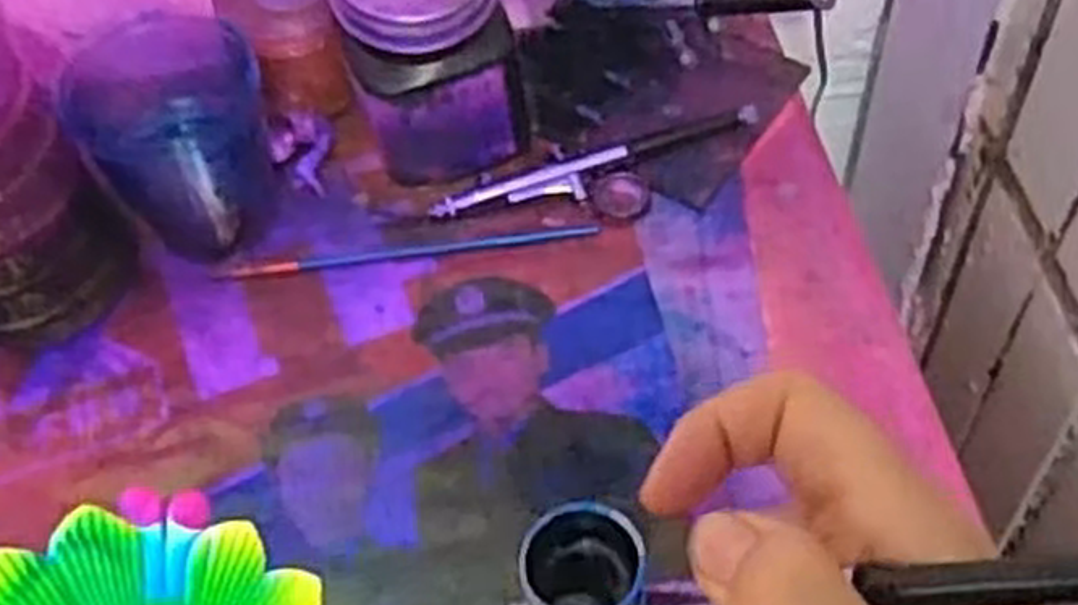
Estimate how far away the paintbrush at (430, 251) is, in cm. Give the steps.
Opposite edges: (214, 275), (600, 230)
Physical size parallel to the image plane ≈ 16.6 cm
Apparent size = √((600 - 214)² + (275 - 230)²) = 389 px
Focal length ≈ 1270 px
Distance = focal length × physical size / apparent size = 1270 × 16.6 / 389 = 54.2 cm
